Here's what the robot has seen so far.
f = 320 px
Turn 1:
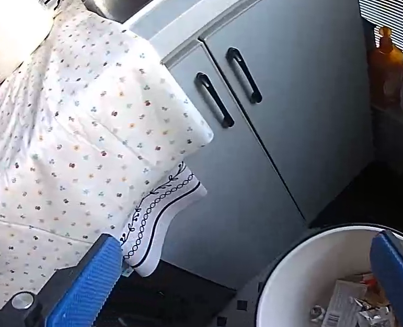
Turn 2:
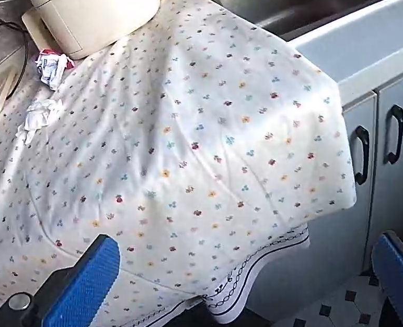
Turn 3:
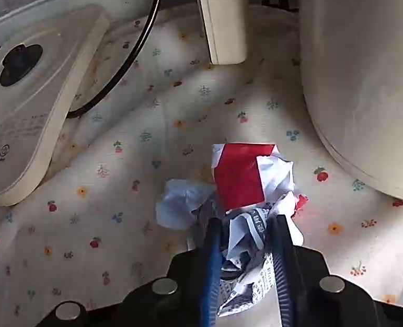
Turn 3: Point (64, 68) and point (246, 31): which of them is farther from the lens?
Point (64, 68)
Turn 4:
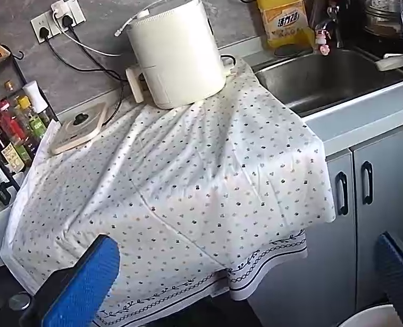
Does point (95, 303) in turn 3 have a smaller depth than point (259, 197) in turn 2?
Yep
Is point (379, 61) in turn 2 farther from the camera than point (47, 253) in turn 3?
Yep
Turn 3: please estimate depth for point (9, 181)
197 millimetres
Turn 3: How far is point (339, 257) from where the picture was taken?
140 millimetres
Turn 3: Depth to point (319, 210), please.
158 millimetres
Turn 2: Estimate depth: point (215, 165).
296 millimetres
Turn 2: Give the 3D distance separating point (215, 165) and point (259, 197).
70 millimetres
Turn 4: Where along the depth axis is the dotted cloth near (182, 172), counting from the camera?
614 millimetres
